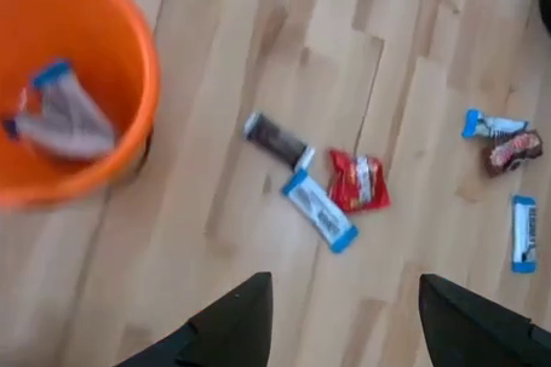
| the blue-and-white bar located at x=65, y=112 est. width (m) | 0.058 |
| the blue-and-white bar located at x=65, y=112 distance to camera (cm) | 32.3 |
